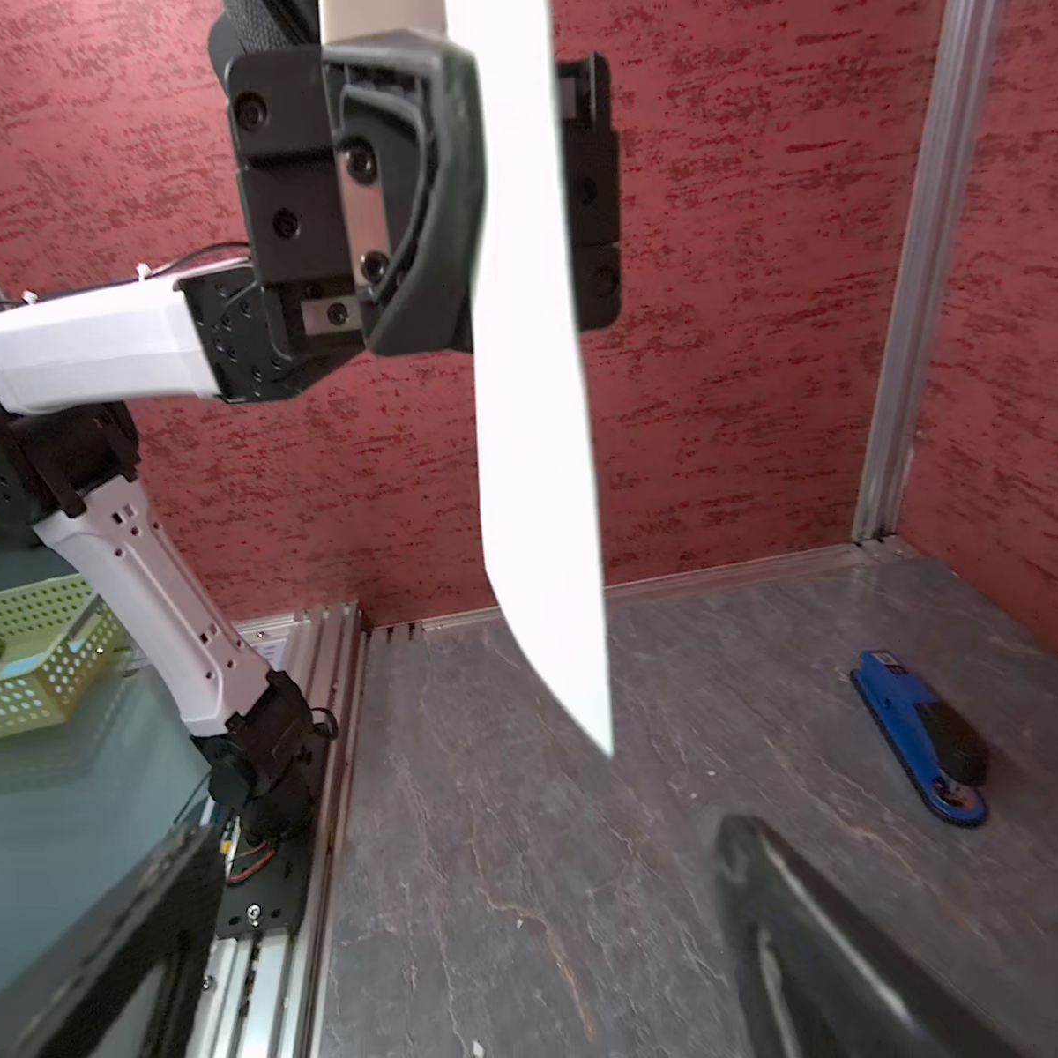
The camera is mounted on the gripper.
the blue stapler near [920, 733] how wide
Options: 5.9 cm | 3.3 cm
5.9 cm
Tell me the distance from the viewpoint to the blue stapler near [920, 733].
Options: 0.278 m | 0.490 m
0.490 m
